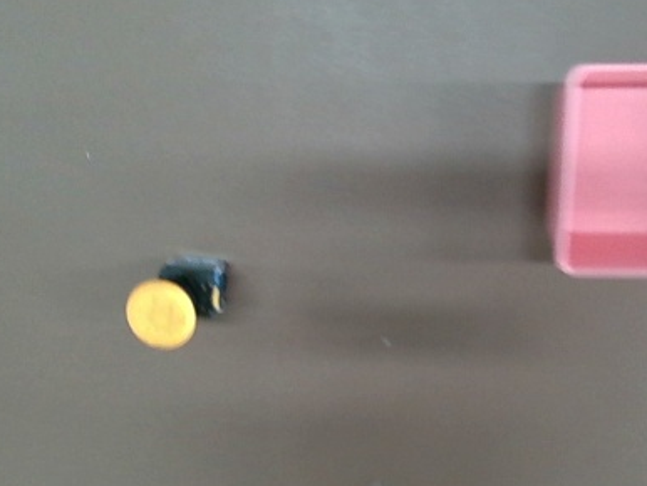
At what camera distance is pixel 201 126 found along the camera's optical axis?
1.394 ft

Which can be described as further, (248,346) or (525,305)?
(248,346)

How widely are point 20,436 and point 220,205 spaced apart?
0.237 meters

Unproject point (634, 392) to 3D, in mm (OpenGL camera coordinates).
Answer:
(214, -103, -421)

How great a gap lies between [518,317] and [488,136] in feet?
0.397

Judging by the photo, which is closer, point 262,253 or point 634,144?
point 634,144

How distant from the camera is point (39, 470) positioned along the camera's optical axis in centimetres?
49.5

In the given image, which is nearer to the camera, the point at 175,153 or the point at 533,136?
the point at 533,136

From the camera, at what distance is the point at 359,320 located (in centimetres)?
43.7

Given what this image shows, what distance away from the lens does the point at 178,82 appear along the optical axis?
16.58 inches

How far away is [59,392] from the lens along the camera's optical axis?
0.479 m

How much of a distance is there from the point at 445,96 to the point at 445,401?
20.5 cm

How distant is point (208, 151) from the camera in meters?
0.428

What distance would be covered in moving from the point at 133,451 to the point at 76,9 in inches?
11.90

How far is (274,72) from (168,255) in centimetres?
13.9

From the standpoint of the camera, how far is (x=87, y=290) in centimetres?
45.9

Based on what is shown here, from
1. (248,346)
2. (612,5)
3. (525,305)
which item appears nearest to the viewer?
(612,5)

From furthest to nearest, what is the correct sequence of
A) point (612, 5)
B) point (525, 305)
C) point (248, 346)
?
point (248, 346) > point (525, 305) > point (612, 5)

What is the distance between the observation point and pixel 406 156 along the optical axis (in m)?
0.411

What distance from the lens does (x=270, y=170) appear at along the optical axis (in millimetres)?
424

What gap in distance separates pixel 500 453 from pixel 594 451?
66 mm

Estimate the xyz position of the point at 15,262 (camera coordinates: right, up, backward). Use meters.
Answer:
(-0.208, -0.014, -0.462)

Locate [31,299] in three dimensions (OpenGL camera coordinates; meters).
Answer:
(-0.201, -0.040, -0.466)
